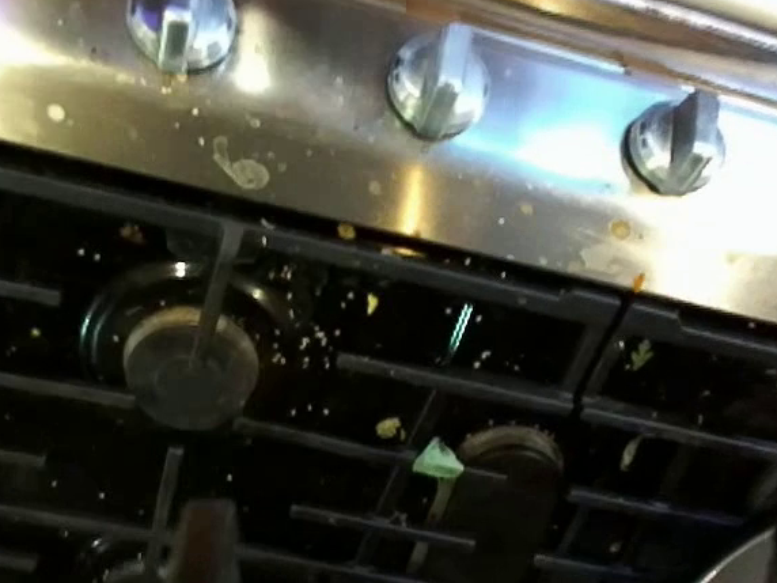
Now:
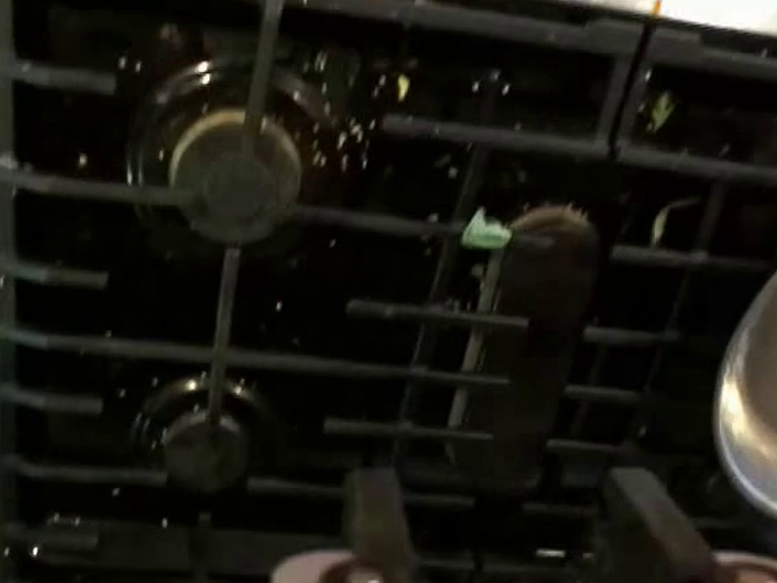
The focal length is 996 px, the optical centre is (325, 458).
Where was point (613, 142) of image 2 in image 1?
[578, 398]
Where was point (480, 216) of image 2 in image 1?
[433, 447]
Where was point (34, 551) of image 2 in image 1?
out of view
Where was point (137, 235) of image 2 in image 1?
[80, 422]
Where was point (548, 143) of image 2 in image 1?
[509, 393]
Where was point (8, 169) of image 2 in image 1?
out of view
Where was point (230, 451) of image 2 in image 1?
out of view
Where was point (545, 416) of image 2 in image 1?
out of view
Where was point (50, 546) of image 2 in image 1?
out of view
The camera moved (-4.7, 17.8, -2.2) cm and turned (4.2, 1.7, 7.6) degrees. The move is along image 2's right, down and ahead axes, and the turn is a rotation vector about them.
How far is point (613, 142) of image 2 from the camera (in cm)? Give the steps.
Match in image 1: (578, 398)
Lens distortion: small
Without the rotation = (578, 398) rotated by (-4.2, -1.7, -7.6) degrees = (541, 440)
Parallax in y = 440 - 142 = 298 px
Pixels from centre = 440 - 458 = -18 px
Depth = (focal length * move down - pixels from centre * move ahead) / parallax = (996 * 17.8 - (-18) * (-2.2)) / 298 = (17728.8 - 39.6) / 298 = 17689.2 / 298 = 59.4 cm
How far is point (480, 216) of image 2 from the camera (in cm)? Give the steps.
Match in image 1: (433, 447)
Lens distortion: small
Without the rotation = (433, 447) rotated by (-4.2, -1.7, -7.6) degrees = (406, 508)
Parallax in y = 508 - 216 = 292 px
Pixels from centre = 508 - 458 = 50 px
Depth = (focal length * move down - pixels from centre * move ahead) / parallax = (996 * 17.8 - 50 * (-2.2)) / 292 = (17728.8 - (-110)) / 292 = 17838.8 / 292 = 61.1 cm
